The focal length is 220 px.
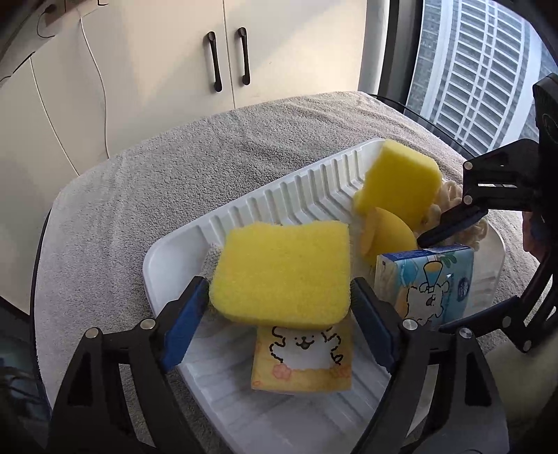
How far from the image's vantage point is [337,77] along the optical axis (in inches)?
18.23

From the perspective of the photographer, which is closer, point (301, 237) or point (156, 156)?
point (301, 237)

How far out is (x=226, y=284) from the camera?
3.81 inches

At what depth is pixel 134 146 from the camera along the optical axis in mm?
281

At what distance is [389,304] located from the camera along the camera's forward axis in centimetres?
8.2

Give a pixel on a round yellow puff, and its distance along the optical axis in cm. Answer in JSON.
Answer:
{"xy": [390, 238], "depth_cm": 12.9}

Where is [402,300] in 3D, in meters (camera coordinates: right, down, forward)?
(0.068, 0.042, 0.098)

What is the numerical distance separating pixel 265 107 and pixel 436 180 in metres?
0.30

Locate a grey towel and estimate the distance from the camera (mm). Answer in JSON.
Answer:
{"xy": [174, 182], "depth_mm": 221}

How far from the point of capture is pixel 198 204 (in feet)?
0.65

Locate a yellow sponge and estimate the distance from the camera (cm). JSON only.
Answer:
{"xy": [284, 272], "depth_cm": 10.0}

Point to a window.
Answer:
(470, 70)

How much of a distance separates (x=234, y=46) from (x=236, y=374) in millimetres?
484

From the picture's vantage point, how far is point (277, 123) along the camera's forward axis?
0.970ft

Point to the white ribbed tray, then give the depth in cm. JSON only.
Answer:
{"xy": [307, 195], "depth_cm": 18.6}

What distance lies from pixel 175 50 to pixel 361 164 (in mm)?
370

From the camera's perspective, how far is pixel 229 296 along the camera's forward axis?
0.09 metres

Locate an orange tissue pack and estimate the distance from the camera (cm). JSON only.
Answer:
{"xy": [303, 359], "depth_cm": 9.3}

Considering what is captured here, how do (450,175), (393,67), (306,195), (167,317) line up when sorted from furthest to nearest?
(393,67) → (450,175) → (306,195) → (167,317)

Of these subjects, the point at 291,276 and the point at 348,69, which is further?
the point at 348,69

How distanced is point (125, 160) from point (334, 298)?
33.5 cm

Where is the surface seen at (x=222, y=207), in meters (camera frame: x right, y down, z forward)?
(-0.040, -0.011, 0.154)

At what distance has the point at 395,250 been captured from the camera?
12.7 cm
